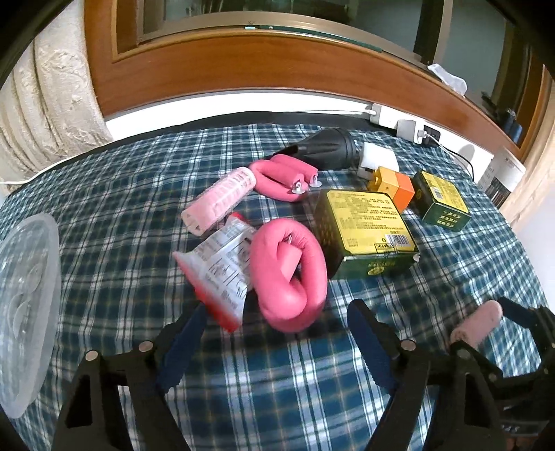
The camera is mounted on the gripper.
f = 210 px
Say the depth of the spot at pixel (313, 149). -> 0.191 meters
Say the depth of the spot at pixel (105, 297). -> 0.120 meters
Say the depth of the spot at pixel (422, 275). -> 0.158 meters
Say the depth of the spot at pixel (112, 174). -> 0.215 meters
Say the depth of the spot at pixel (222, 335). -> 0.119 meters
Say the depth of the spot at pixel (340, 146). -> 0.202 meters
